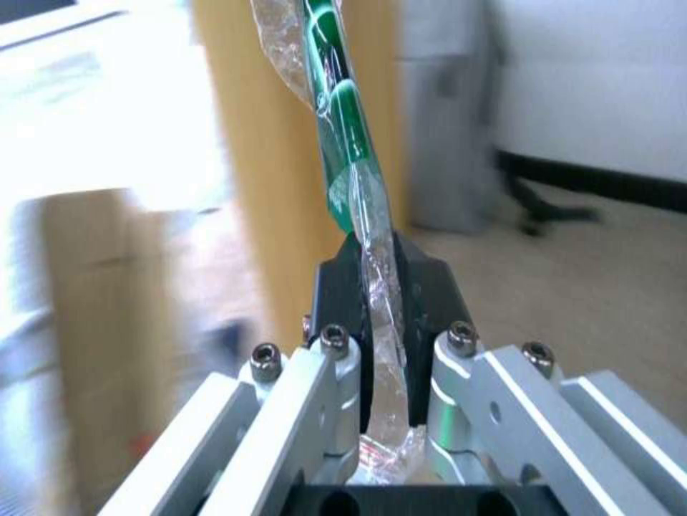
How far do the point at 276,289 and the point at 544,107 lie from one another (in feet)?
2.195

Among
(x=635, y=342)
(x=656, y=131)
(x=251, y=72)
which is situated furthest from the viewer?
(x=656, y=131)

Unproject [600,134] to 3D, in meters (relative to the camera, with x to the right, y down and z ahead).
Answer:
(0.539, -0.194, 0.728)

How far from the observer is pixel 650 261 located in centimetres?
63.5

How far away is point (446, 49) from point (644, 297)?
49.2 centimetres

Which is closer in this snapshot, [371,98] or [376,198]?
[376,198]

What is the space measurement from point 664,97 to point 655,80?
0.099 ft

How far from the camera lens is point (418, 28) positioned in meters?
0.745

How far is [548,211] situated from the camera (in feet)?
2.389

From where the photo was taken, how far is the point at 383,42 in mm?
610

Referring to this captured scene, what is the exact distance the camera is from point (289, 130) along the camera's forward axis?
475 millimetres

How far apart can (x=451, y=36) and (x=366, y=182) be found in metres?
0.687

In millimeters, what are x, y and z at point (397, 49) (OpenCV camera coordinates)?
(98, -290, 648)

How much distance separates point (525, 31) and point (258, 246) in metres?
0.666

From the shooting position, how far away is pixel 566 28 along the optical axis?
0.692 meters

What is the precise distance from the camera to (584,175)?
772 mm

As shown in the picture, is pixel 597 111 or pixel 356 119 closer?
pixel 356 119

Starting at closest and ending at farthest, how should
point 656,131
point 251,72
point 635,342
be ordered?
point 251,72 → point 635,342 → point 656,131

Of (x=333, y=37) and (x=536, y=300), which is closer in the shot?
(x=333, y=37)

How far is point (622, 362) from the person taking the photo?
0.524 m

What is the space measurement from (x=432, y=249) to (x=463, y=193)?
0.355ft

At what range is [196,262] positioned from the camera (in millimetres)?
880

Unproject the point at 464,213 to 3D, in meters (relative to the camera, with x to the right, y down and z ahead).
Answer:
(0.257, -0.071, 0.750)
